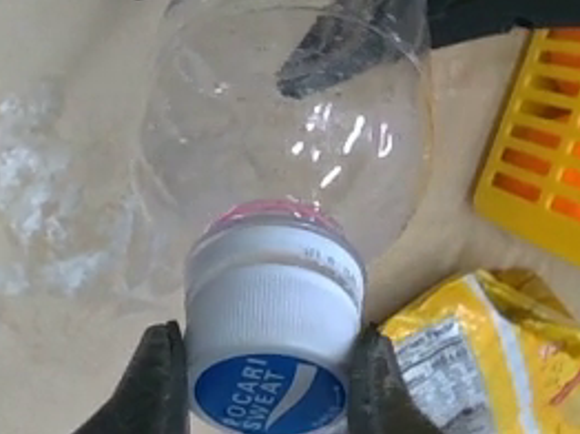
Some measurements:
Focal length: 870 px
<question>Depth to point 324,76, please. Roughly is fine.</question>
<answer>0.17 m</answer>
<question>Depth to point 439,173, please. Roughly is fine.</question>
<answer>0.49 m</answer>
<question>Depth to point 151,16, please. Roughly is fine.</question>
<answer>0.39 m</answer>
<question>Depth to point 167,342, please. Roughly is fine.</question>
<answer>0.13 m</answer>
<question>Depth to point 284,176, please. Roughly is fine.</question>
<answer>0.16 m</answer>
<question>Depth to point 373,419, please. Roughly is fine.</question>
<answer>0.10 m</answer>
